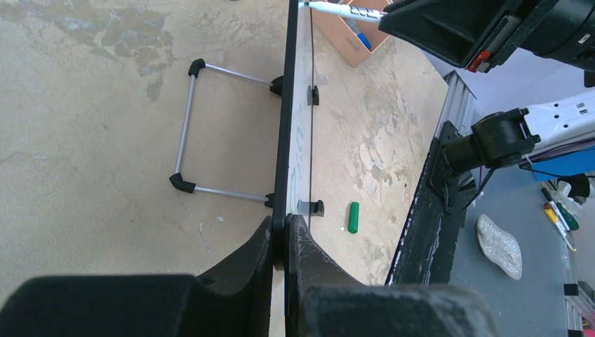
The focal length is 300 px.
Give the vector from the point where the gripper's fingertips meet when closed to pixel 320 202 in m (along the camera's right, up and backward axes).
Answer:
(0.030, -0.013, -0.225)

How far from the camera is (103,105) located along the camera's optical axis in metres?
0.278

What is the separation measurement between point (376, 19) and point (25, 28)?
30.8 cm

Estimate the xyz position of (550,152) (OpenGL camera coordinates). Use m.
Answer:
(0.619, 0.047, -0.742)

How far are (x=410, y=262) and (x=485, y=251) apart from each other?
0.620 feet

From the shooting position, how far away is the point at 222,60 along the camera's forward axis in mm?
371

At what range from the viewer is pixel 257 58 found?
0.406 m

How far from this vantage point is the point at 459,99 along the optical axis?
0.734 meters

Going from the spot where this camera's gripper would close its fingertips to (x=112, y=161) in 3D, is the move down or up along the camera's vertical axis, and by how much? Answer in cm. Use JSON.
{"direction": "up", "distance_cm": 3.4}

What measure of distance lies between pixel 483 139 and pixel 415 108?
0.489 ft

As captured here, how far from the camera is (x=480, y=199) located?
623 mm

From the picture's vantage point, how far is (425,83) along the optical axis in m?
0.665

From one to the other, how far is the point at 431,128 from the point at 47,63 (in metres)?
0.606

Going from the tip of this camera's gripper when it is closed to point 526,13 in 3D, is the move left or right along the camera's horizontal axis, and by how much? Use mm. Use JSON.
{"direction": "right", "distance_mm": 171}

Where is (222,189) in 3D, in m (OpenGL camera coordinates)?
(-0.084, -0.019, -0.319)

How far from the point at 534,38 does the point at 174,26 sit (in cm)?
35.4

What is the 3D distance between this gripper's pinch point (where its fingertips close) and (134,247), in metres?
0.178

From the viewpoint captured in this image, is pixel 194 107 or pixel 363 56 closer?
pixel 194 107

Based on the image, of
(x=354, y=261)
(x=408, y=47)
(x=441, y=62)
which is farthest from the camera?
(x=441, y=62)

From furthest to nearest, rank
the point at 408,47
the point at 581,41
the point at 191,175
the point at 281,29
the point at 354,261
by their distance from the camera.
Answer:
the point at 408,47
the point at 281,29
the point at 354,261
the point at 191,175
the point at 581,41

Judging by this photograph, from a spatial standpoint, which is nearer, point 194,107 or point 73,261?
point 73,261

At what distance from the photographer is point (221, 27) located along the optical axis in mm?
387

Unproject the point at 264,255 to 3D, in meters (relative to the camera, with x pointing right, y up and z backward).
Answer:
(-0.012, -0.027, -0.098)

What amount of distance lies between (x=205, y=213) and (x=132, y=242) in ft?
0.227

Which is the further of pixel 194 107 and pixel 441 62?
pixel 441 62

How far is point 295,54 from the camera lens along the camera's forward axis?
16.4 centimetres

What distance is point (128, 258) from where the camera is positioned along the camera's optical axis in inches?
9.91
